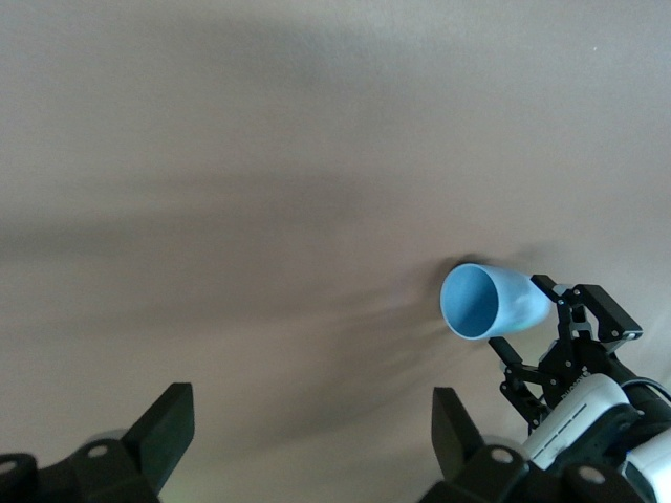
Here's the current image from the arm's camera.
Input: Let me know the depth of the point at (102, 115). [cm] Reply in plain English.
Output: I'd say 24.6cm.
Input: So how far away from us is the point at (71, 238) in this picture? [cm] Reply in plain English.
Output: Close to 27.2cm.
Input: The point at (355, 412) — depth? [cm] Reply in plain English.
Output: Somewhere near 49.8cm.
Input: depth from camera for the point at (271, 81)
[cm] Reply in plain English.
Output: About 27.8cm.
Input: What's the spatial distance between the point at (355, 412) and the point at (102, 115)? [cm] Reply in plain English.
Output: It's about 41.0cm.
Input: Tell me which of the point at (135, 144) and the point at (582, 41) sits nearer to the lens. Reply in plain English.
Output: Closer: the point at (135, 144)
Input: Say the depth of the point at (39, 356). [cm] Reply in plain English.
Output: The depth is 30.0cm.
